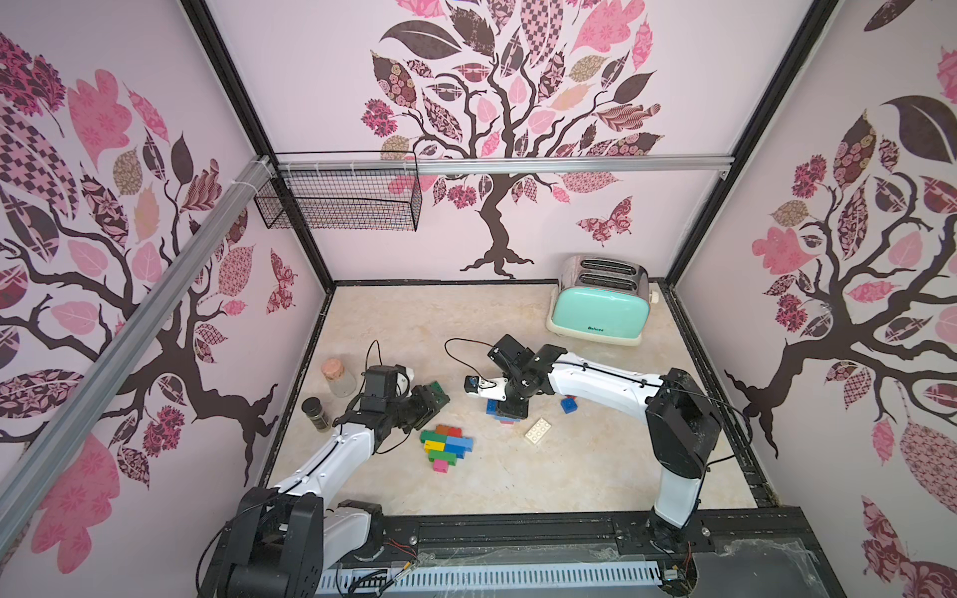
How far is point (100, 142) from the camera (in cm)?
52.8
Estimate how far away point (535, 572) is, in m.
0.72
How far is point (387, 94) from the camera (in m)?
0.83
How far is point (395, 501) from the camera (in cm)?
80.5
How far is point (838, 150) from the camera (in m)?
0.69
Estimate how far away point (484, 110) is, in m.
0.86
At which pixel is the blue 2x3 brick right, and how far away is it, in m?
(459, 451), 0.850 m
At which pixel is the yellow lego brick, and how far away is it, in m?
(428, 446), 0.852 m
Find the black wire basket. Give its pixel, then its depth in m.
(337, 192), 0.968 m
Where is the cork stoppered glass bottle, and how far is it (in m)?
(341, 381), 0.917 m
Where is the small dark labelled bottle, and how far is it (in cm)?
(311, 406), 83.8 cm
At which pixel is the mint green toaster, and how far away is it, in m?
(605, 299), 0.957 m
